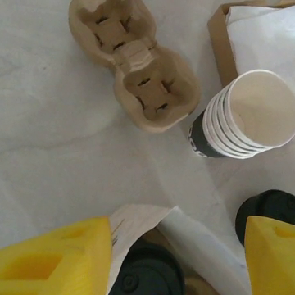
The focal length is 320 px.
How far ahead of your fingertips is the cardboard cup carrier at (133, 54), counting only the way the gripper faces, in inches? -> Around 14.0 in.
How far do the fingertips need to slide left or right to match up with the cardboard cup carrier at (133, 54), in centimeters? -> Left by 5.7 cm.
